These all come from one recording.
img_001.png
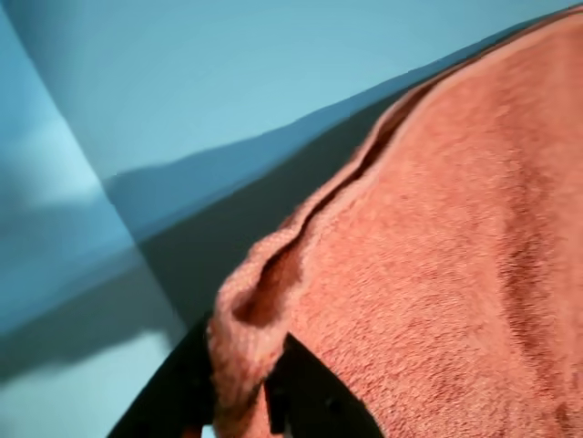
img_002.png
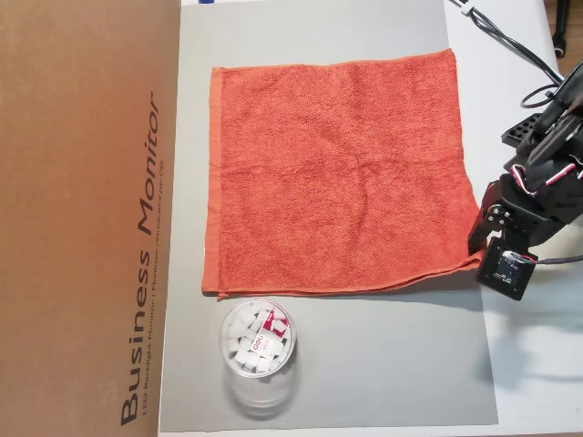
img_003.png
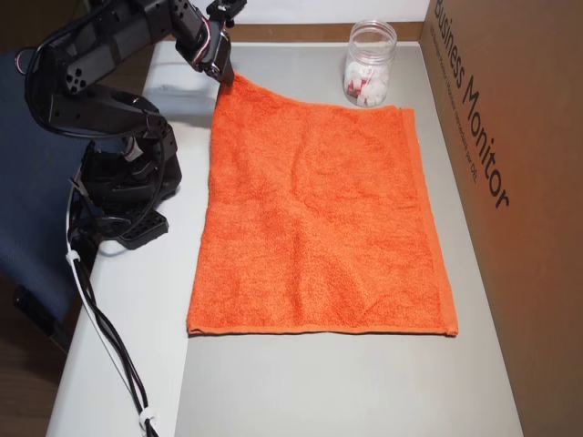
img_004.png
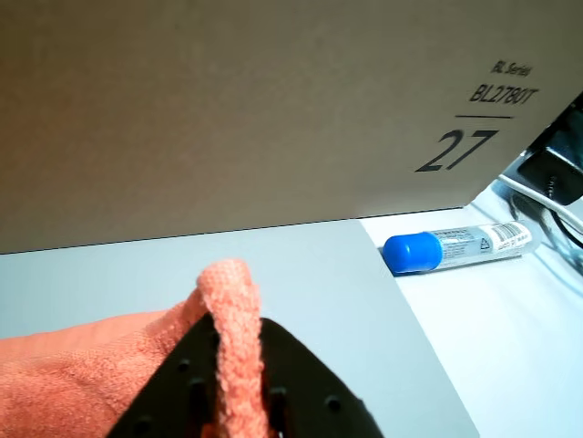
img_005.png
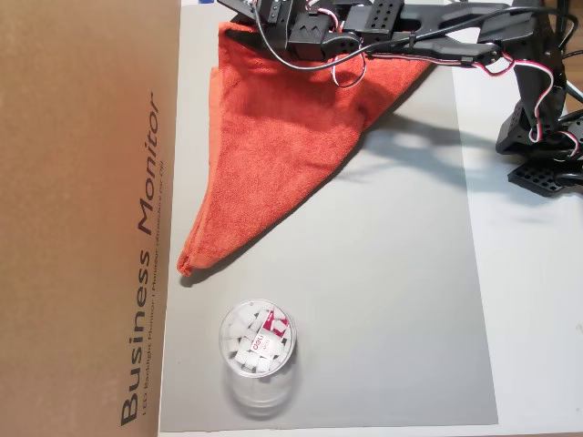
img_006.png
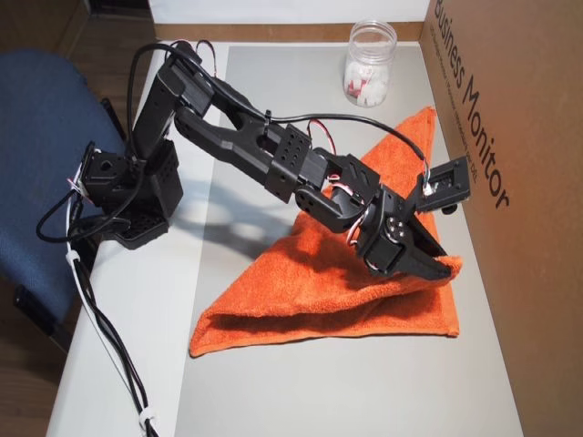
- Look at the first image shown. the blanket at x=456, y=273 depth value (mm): 152
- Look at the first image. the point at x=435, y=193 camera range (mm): 147
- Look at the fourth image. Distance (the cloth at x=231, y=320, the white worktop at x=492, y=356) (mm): 176
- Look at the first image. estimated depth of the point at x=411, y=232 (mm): 147
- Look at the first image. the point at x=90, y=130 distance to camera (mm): 127
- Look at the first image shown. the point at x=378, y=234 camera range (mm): 144
